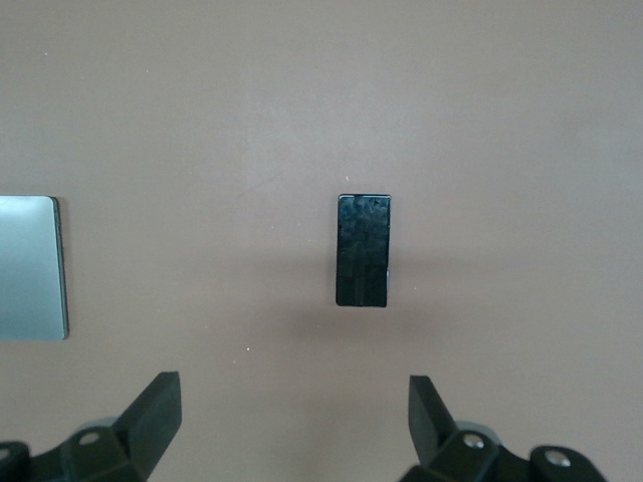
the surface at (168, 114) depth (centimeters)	53.0
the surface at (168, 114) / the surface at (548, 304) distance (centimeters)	59.2
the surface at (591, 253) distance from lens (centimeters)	53.5
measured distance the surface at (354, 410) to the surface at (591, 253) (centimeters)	40.3
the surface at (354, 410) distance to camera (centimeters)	57.4
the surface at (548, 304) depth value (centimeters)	54.6
